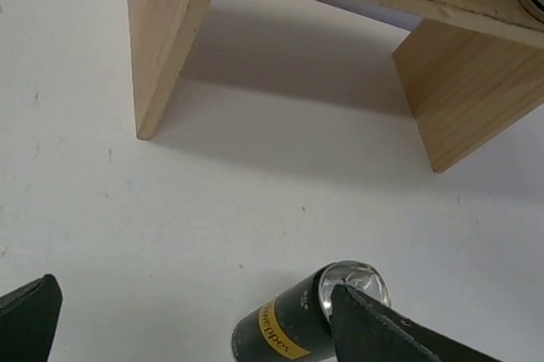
Question: how far away is the dark yellow-banded can at (292, 330) from the camera in this shot
Answer: 0.320 m

Question: am i left of the dark yellow-banded can at (292, 330)
Answer: yes

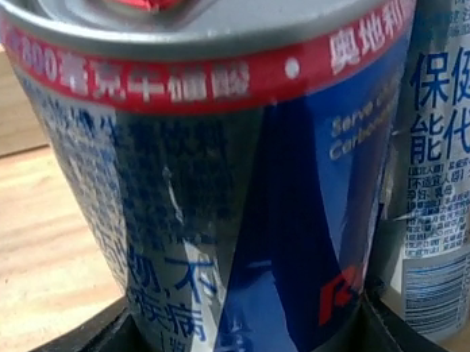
Question: how far away is the blue-and-silver can at (220, 184) from the camera in this shot
Answer: 0.069 m

